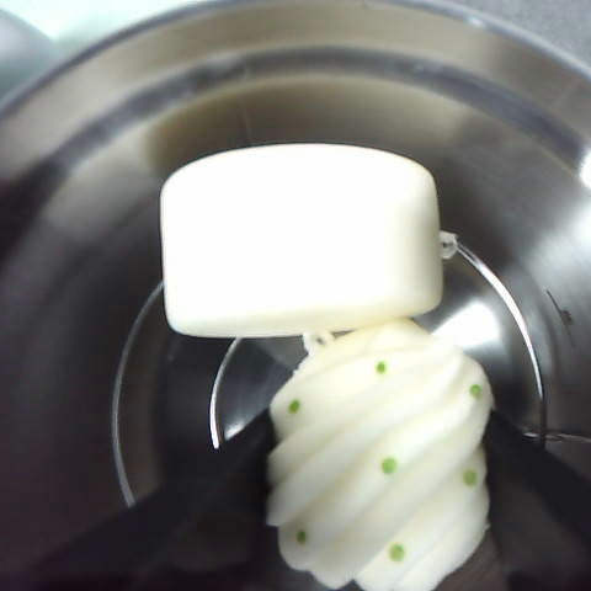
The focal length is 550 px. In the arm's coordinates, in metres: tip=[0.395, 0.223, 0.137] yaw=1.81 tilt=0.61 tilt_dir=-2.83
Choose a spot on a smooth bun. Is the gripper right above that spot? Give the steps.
Smooth bun: pixel (301, 240)
Going straight down, the gripper lands at: (378, 427)
Offset right in the image ≈ -0.014 m
Offset up in the image ≈ 0.033 m
Image right, in the arm's axes = (cos(yaw), sin(yaw)) = (cos(1.81), sin(1.81)) = (-0.237, 0.972)
Image up, in the arm's axes = (-sin(yaw), cos(yaw)) = (-0.972, -0.237)
Move = offset right × image right + offset up × image up = -0.014 × (-0.237, 0.972) + 0.033 × (-0.972, -0.237) = (-0.029, -0.021) m
Target = tip + move = (0.395, 0.223) + (-0.029, -0.021) = (0.366, 0.202) m
Length of the move = √((-0.029)² + (-0.021)²) = 0.036 m
Lined up (within 0.02 m)? 0.036 ≥ 0.02, so no
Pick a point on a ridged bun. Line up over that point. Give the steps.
Ridged bun: pixel (383, 473)
Going straight down, the gripper lands at: (378, 427)
Offset right in the image ≈ 0.001 m
Offset up in the image ≈ -0.008 m
Image right, in the arm's axes = (cos(yaw), sin(yaw)) = (cos(1.81), sin(1.81)) = (-0.237, 0.972)
Image up, in the arm's axes = (-sin(yaw), cos(yaw)) = (-0.972, -0.237)
Move = offset right × image right + offset up × image up = 0.001 × (-0.237, 0.972) + (-0.008) × (-0.972, -0.237) = (0.008, 0.003) m
Target = tip + move = (0.395, 0.223) + (0.008, 0.003) = (0.403, 0.226) m
Length of the move = √(0.008² + 0.003²) = 0.009 m
Lined up to begin with (within 0.02 m)? 0.009 < 0.02, so yes
